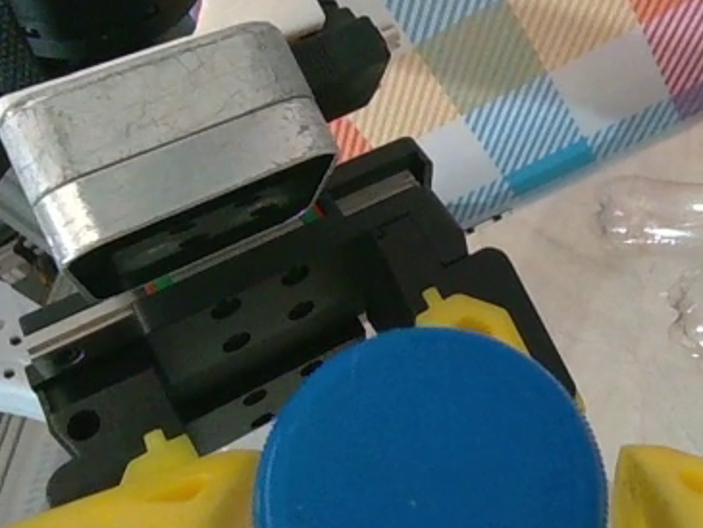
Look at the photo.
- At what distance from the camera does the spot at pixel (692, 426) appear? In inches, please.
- I'd say 18.5in.
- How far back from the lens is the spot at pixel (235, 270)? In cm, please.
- About 16.2cm from the camera.
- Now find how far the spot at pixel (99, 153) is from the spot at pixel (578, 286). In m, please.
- I get 0.527m.
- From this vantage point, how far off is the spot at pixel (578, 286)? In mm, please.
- Somewhere near 588mm.
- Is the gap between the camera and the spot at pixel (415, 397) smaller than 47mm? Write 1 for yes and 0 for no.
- 0
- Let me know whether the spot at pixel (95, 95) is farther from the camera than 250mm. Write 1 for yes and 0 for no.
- 0
